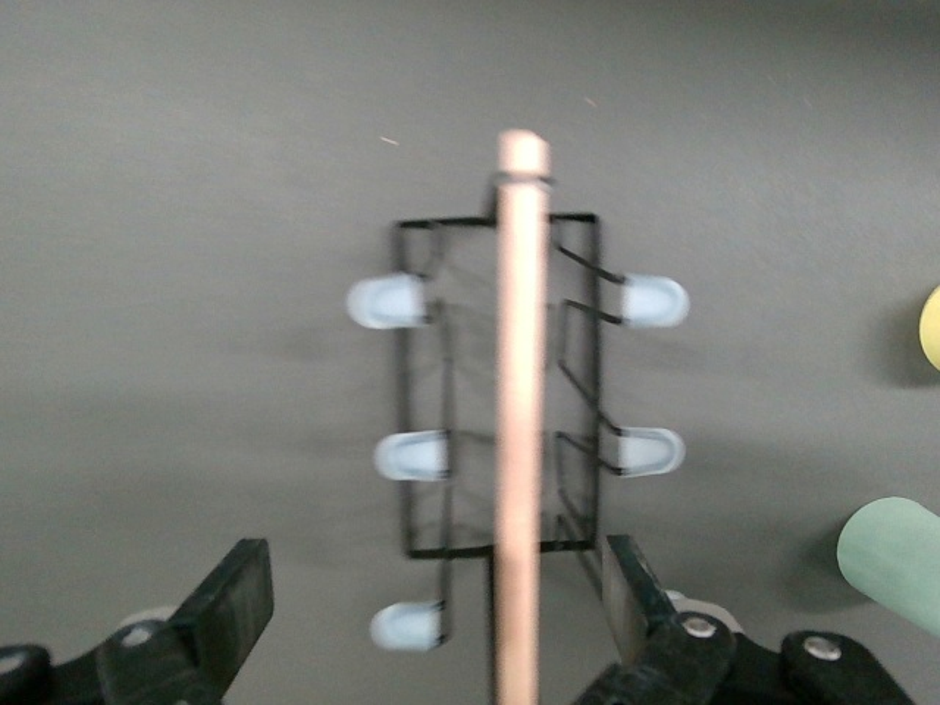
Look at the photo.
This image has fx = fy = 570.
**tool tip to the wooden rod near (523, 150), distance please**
145 mm away.

